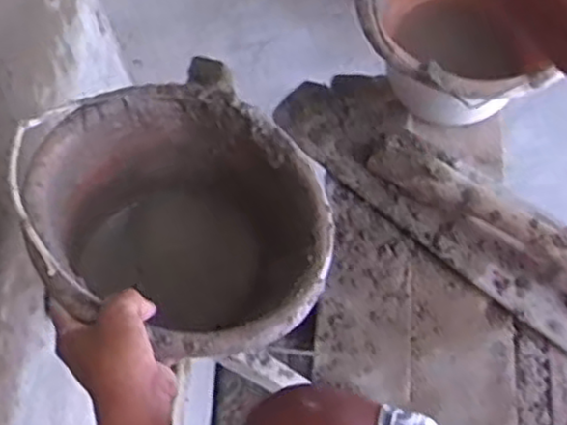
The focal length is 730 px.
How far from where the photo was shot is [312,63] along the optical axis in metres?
1.201

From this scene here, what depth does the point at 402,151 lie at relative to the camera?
892mm

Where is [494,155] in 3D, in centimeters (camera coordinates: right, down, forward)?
(27.4, -7.4, 95.6)

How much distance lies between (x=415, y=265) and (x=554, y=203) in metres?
0.818

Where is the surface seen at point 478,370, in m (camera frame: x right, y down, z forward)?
(0.228, 0.185, 0.859)

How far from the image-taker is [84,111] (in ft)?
2.054

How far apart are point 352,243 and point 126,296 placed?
416 mm

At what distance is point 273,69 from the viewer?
49.02 inches

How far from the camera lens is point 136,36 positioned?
1.179m

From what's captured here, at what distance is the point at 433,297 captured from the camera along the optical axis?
881 mm

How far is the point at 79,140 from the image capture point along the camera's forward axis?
63.0cm

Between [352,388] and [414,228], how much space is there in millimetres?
209

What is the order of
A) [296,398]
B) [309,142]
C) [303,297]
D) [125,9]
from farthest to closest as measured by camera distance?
[125,9] > [309,142] > [303,297] > [296,398]

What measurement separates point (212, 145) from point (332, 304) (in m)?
0.277

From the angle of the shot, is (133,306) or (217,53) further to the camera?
(217,53)

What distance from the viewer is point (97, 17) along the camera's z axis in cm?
108.8

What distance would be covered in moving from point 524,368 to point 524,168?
2.569 feet

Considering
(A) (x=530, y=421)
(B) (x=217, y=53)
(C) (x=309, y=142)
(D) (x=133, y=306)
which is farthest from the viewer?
(B) (x=217, y=53)

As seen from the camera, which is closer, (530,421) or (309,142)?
(530,421)

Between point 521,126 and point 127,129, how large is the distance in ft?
3.301

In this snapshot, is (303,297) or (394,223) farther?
(394,223)

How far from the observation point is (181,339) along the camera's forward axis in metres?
0.558

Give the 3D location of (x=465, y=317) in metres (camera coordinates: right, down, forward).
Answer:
(0.217, 0.126, 0.878)
